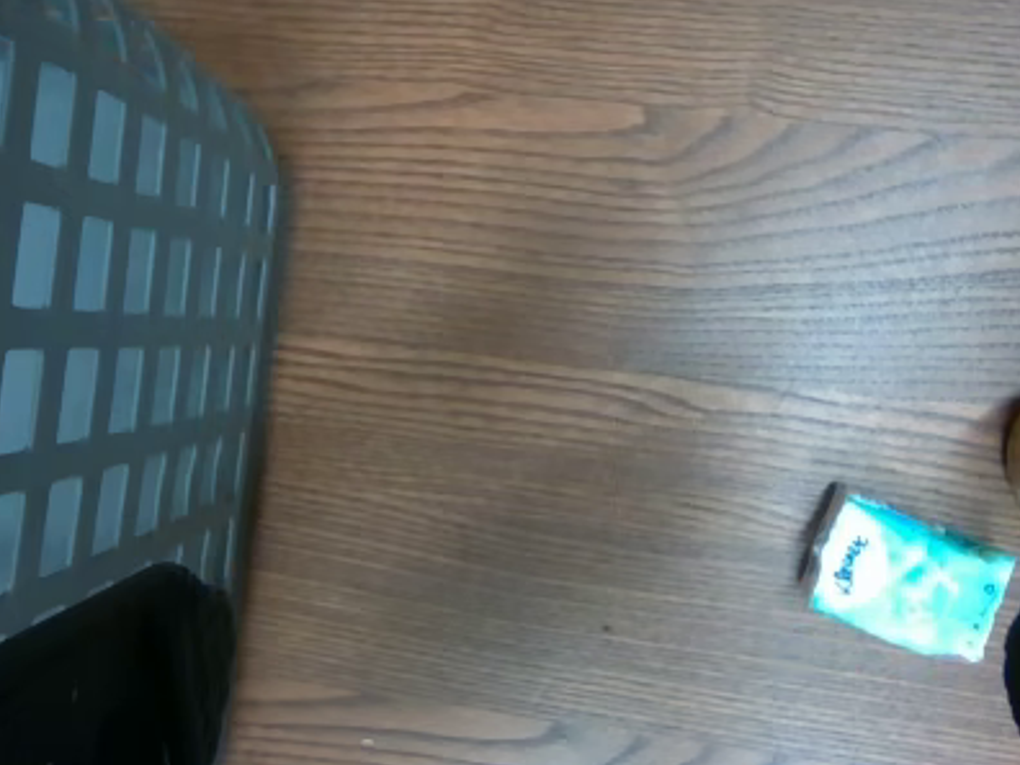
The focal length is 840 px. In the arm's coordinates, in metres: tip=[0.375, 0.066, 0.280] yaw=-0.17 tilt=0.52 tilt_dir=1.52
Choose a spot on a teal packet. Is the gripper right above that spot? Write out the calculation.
Teal packet: at (902, 578)
Going straight down, the gripper lands at: (651, 433)
Gap right in the picture: about 0.104 m
Gap up in the picture: about -0.056 m
Picture right, in the arm's axes = (cos(yaw), sin(yaw)) = (cos(-0.17), sin(-0.17)) = (0.986, -0.169)
Picture up, in the arm's axes = (-sin(yaw), cos(yaw)) = (0.169, 0.986)
Move = gap right * picture right + gap up * picture up = 0.104 * (0.986, -0.169) + (-0.056) * (0.169, 0.986) = (0.093, -0.073) m
New position = tip + move = (0.375, 0.066) + (0.093, -0.073) = (0.468, -0.007) m
Length of the move = sqrt(0.093^2 + (-0.073)^2) = 0.118 m
Lined up (within 0.02 m)? 0.118 >= 0.02, so no
